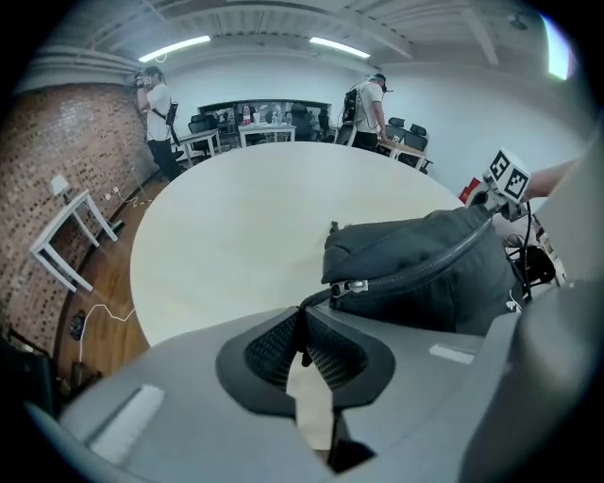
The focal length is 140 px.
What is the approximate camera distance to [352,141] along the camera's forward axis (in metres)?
1.505

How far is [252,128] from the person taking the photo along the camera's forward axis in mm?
1559

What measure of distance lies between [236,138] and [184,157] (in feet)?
4.804

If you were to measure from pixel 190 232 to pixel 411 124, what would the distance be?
400.3 cm

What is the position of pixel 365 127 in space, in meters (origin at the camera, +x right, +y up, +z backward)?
(0.775, 1.336, -1.377)

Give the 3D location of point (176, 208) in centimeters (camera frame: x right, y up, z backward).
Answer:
(-25.1, 5.9, -22.9)

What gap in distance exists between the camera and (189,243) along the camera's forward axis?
0.587 ft

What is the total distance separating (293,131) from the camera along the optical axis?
1777 millimetres

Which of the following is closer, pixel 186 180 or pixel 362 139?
pixel 186 180

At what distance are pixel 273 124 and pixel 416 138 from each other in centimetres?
265.2

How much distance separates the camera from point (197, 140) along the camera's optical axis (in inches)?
60.57

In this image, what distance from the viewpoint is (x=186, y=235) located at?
0.189m

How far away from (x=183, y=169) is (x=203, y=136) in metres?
1.558

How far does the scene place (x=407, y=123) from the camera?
2.138 m

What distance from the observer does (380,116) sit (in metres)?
1.205
